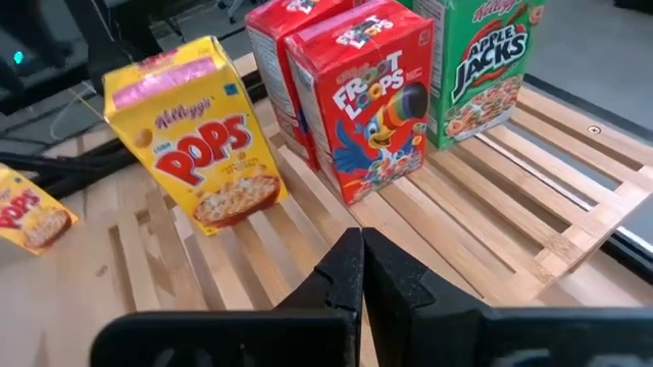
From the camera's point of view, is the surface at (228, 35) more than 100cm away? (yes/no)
Yes
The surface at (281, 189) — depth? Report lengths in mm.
259
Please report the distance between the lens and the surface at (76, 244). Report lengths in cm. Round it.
49
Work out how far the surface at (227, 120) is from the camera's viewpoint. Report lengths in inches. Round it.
8
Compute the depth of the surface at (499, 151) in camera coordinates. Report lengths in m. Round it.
0.26
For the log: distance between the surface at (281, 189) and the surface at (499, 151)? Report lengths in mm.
177
